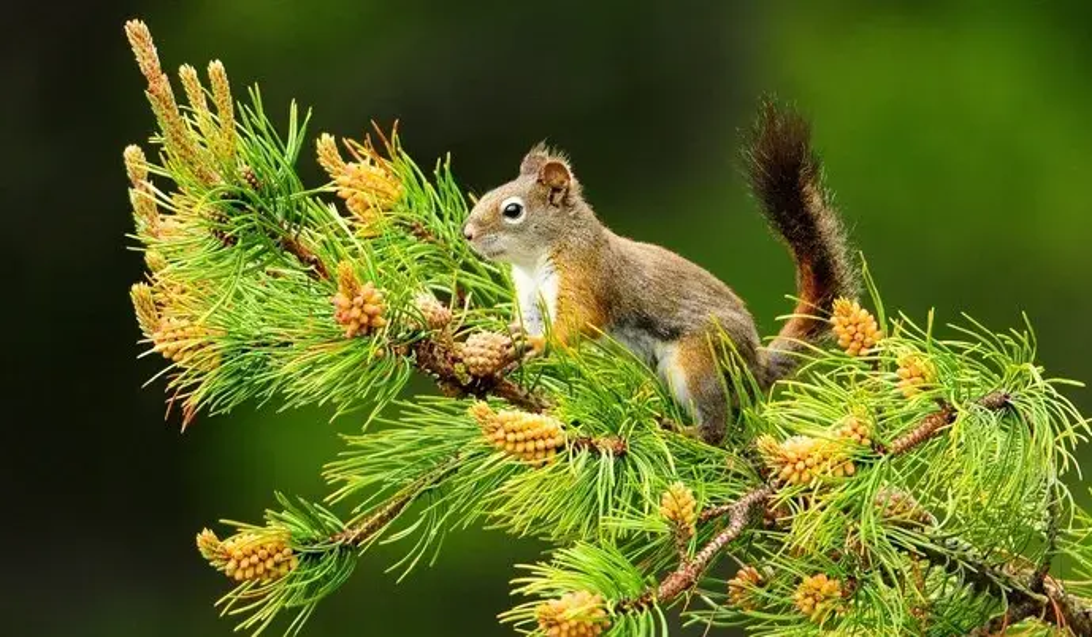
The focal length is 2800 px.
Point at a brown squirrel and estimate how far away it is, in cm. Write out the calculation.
Pixel: (663, 279)
Edges: (473, 247), (853, 276)
Size in the image = √((853 - 473)² + (276 - 247)²) = 381 px
True size ≈ 19.9 cm
Depth = focal length × true size / size in the image = 2800 × 19.9 / 381 = 146.2 cm
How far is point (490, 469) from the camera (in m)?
1.135
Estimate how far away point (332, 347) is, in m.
1.088
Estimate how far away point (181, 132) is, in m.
1.111
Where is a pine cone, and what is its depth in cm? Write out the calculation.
Pixel: (248, 555)
Edges: (197, 547), (298, 563)
Size in the image = √((298 - 197)² + (563 - 547)²) = 102 px
True size ≈ 4.1 cm
Depth = focal length × true size / size in the image = 2800 × 4.1 / 102 = 112.5 cm
